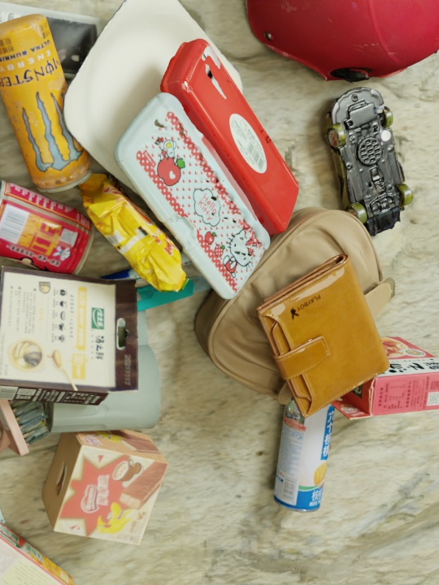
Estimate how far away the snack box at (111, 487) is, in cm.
75.7
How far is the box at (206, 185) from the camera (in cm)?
68.1
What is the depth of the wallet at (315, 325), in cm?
71.2
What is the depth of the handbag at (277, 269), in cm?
76.4
